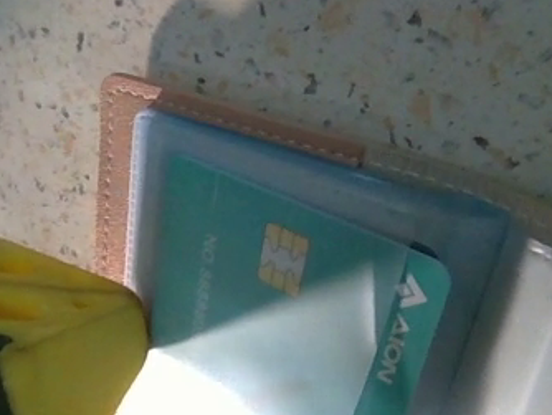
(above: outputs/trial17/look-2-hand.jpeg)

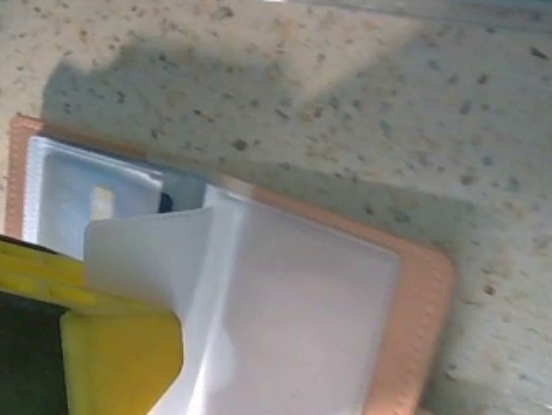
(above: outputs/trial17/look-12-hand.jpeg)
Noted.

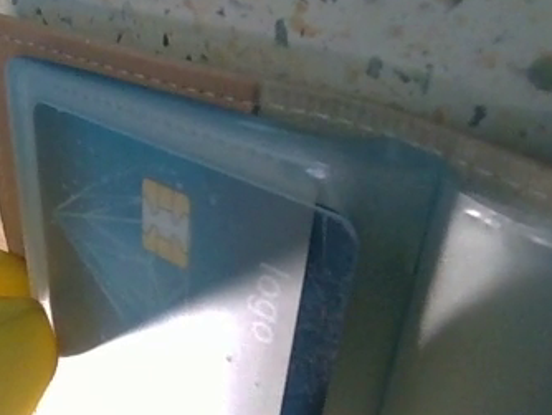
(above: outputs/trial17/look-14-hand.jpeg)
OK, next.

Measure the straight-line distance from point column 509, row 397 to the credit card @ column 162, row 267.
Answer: 1.9 in.
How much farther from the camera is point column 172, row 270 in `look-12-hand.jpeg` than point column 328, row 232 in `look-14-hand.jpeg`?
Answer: 3.8 in.
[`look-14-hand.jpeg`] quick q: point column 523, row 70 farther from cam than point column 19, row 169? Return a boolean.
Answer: False
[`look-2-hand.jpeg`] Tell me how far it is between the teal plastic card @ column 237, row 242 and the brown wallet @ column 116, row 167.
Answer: 1.7 in.
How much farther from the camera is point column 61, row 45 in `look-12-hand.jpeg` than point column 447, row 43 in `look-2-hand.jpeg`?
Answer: 4.5 in.
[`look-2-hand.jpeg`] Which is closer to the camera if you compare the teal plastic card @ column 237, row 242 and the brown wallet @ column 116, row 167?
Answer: The teal plastic card.
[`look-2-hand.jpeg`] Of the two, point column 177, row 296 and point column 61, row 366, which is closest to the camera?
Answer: Point column 61, row 366.
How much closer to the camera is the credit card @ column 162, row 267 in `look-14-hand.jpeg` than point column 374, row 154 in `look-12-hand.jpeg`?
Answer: 3.1 in.
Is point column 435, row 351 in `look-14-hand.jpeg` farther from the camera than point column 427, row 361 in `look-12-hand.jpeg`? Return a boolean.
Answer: False
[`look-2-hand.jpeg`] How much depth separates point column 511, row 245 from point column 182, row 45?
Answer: 1.0 in.
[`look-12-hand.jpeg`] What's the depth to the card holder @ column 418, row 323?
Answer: 6.2 in.
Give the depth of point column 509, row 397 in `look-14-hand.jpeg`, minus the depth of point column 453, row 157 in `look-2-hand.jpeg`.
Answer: -1.2 in.
